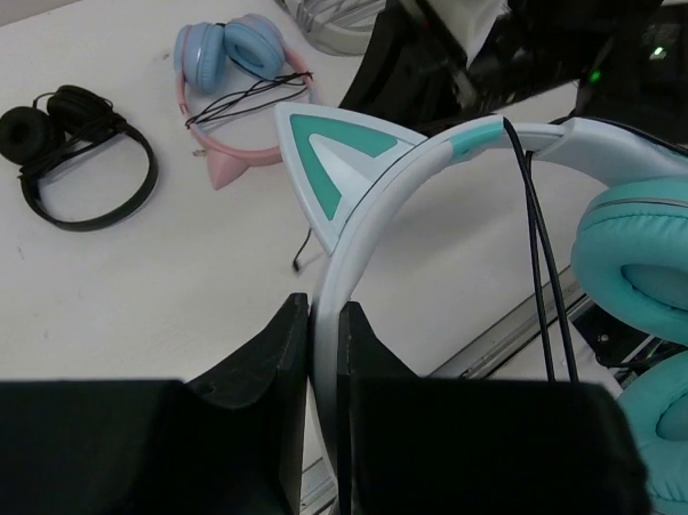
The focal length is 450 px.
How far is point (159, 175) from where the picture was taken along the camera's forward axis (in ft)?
1.82

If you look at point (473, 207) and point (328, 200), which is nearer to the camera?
point (328, 200)

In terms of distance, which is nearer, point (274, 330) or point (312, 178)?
point (274, 330)

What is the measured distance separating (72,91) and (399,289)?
44.3cm

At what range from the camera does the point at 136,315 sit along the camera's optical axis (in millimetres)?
495

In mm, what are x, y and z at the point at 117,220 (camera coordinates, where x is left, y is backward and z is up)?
(266, -523, 43)

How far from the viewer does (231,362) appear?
3.55 inches

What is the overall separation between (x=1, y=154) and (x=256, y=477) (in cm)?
59.7

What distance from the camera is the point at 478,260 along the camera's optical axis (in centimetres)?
57.6

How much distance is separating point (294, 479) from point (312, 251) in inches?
17.62

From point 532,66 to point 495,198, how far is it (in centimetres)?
36.1

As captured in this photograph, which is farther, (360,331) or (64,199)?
(64,199)

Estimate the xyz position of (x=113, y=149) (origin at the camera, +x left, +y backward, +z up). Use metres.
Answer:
(0.289, -0.560, 0.136)

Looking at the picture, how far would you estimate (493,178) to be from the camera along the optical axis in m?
0.62

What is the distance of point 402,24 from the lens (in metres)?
0.24

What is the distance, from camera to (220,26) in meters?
0.56

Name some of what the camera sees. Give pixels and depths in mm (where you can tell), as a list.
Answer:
- teal cat ear (333, 161): 155 mm
- thin black cable (548, 252)

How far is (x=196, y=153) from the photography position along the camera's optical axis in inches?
22.58
